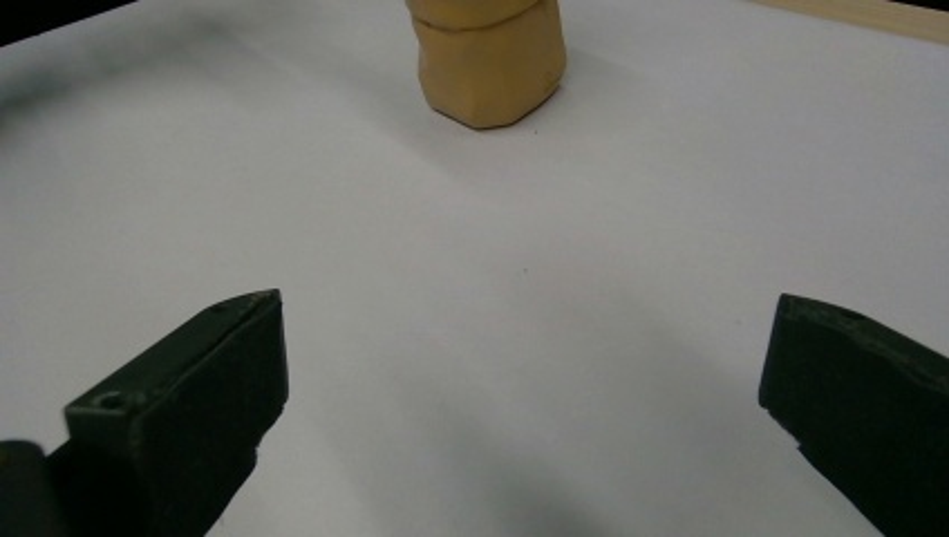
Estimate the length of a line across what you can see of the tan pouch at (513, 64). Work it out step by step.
True size ≈ 8.2 cm
Edge pixels: (419, 64), (565, 64)
Apparent size = 565 - 419 = 146 px
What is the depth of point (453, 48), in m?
0.238
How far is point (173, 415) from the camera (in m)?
0.061
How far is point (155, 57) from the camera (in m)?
0.402
